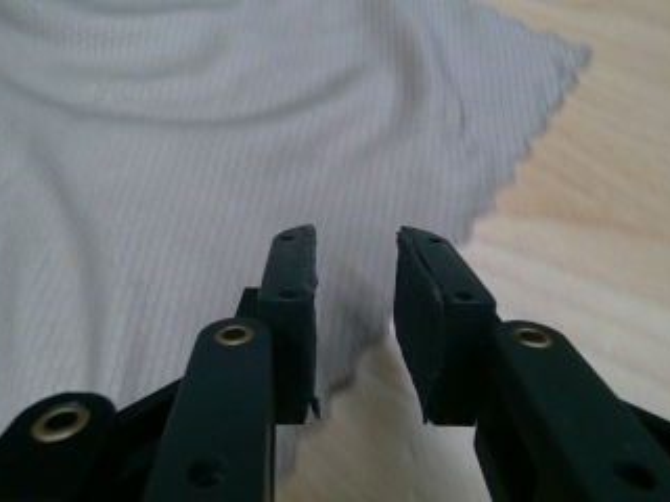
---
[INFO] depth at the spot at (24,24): 182 mm.
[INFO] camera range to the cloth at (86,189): 141 mm.
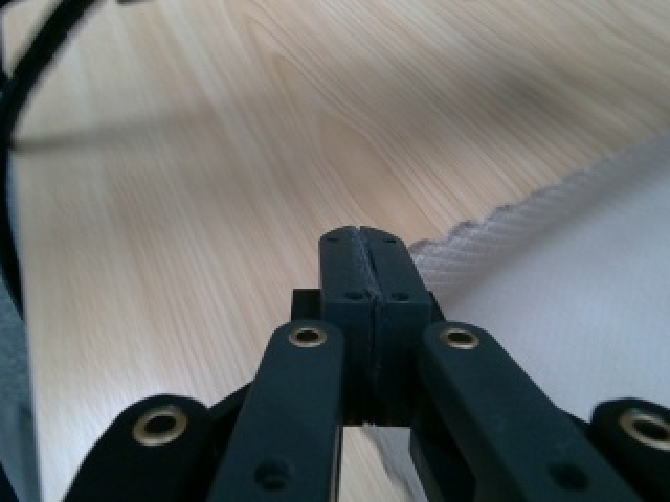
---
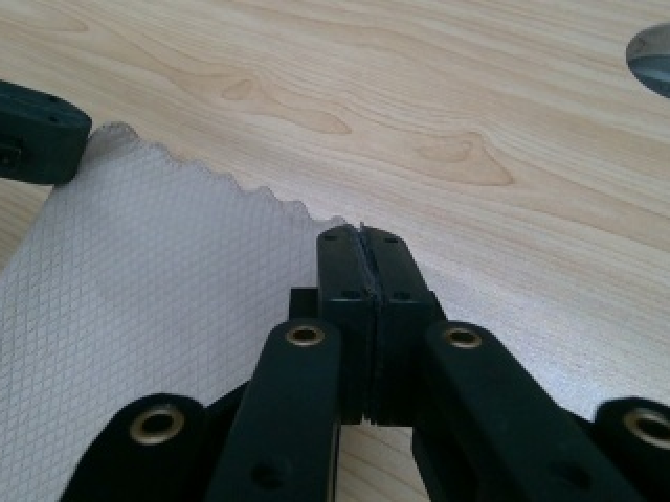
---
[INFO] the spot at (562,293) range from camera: 152 mm.
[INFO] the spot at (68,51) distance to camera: 231 mm.
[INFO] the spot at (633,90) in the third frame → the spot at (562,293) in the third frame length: 101 mm.
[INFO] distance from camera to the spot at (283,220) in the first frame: 137 mm.
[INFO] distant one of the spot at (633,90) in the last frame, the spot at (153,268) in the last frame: The spot at (633,90) in the last frame.
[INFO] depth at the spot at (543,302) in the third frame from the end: 127 mm.
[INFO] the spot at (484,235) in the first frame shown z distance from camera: 137 mm.
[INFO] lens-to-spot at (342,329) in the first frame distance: 122 mm.
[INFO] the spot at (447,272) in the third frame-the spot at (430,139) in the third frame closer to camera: The spot at (447,272) in the third frame.
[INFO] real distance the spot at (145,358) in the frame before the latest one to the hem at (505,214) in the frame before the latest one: 144 mm.
